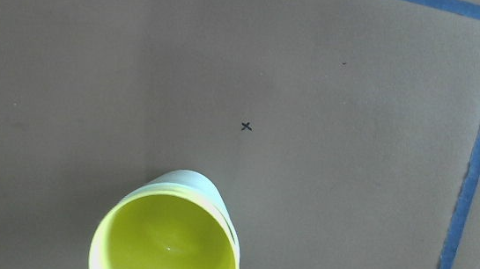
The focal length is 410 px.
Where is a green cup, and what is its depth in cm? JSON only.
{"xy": [166, 244], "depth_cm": 29.5}
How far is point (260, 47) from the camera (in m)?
0.30
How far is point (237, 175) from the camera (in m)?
0.30
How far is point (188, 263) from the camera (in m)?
0.28
